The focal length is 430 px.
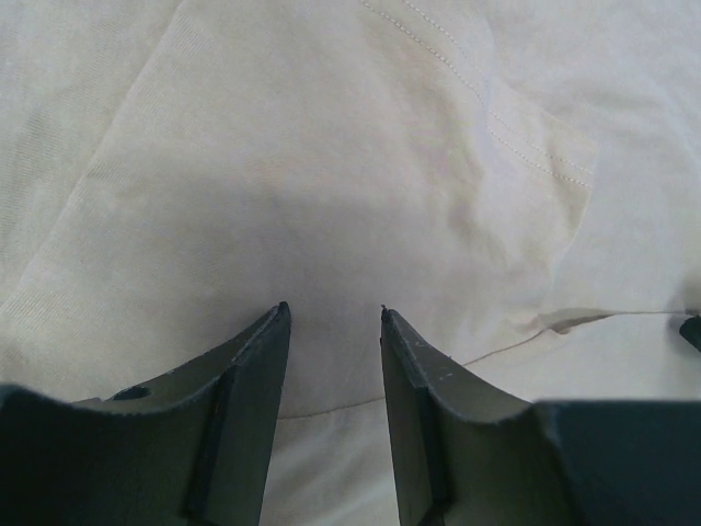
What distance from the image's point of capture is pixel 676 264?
0.263m

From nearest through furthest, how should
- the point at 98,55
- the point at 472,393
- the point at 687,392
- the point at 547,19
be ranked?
the point at 472,393 < the point at 98,55 < the point at 547,19 < the point at 687,392

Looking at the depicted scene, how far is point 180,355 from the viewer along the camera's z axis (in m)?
0.135

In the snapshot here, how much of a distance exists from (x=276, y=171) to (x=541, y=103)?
133 mm

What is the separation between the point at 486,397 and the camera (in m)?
0.076

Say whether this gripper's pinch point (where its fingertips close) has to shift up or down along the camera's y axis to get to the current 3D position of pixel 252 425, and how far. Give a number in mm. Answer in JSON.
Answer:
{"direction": "down", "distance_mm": 20}

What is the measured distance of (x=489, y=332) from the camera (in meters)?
0.193

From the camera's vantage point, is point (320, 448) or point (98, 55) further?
point (320, 448)

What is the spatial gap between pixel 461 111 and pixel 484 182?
0.102 feet

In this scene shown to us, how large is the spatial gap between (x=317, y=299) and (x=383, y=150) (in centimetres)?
6.0

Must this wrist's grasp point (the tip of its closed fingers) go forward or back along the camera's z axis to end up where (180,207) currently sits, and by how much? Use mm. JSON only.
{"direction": "back", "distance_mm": 21}

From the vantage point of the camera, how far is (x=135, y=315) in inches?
5.04

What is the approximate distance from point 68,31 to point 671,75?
28.8cm

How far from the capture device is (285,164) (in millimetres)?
142

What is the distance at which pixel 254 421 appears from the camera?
102mm

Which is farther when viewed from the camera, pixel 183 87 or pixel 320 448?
pixel 320 448

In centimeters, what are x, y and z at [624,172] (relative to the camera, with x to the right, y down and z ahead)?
(15.0, -5.1, 23.0)

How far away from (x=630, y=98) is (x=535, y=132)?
0.242 feet

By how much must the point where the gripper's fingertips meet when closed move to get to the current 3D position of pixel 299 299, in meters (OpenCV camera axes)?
(-0.012, -0.006, 0.005)

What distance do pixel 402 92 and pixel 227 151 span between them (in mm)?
70

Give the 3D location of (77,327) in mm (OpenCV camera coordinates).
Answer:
(-79, 18, 123)

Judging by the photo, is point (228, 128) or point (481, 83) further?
point (481, 83)

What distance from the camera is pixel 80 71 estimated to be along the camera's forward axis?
4.53 inches

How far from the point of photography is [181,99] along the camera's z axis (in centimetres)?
12.6

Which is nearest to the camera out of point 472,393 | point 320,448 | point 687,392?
point 472,393

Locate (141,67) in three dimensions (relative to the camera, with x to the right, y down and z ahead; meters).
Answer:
(-0.059, -0.056, 0.121)

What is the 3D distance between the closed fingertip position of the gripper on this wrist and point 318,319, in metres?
0.011
